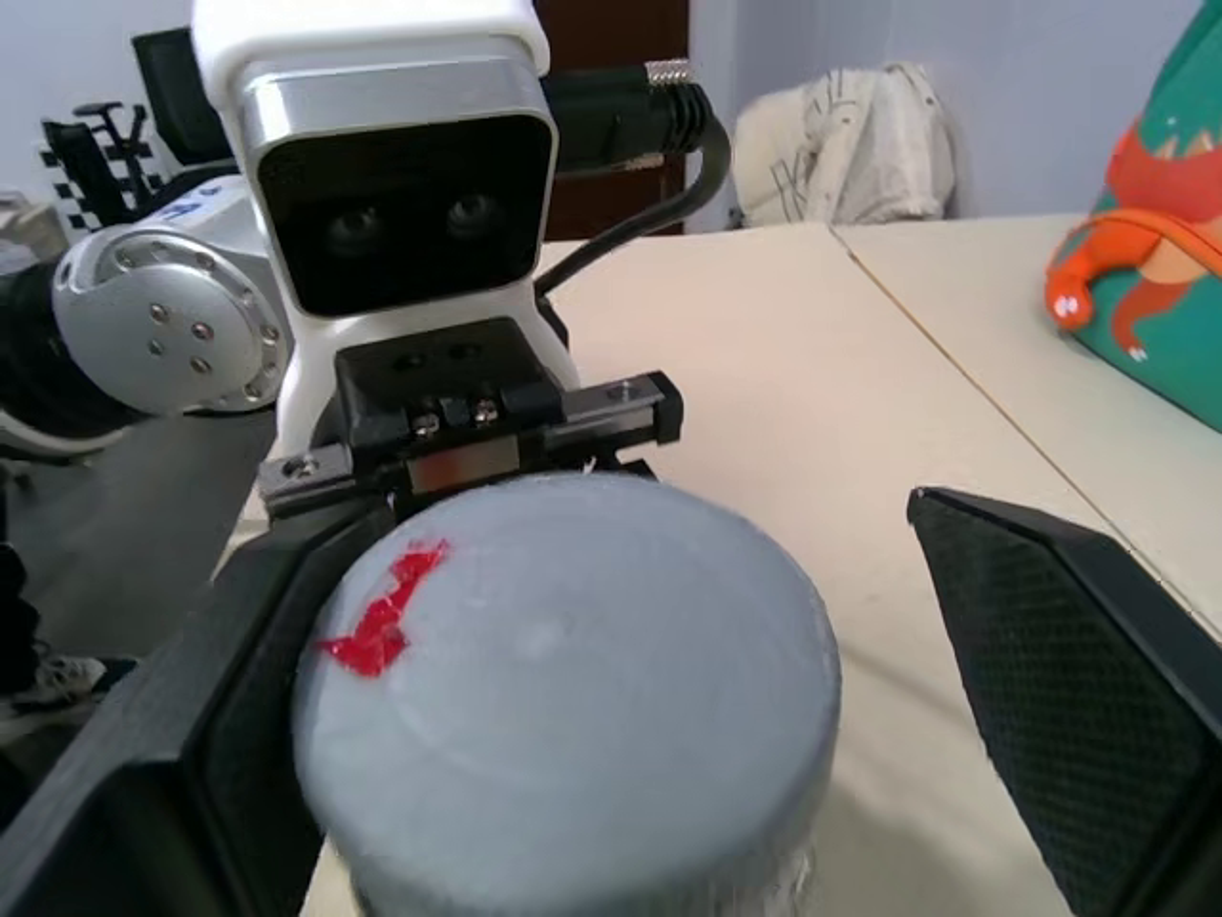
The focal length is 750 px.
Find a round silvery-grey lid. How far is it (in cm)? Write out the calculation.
Pixel: (569, 679)
Edge pixels: (296, 694), (839, 694)
Apparent size = 839 − 296 = 543 px
Actual size ≈ 4.8 cm
Depth = focal length × actual size / apparent size = 750 × 4.8 / 543 = 6.6 cm
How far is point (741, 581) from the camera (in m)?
0.073
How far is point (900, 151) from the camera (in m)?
1.012
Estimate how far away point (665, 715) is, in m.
0.063
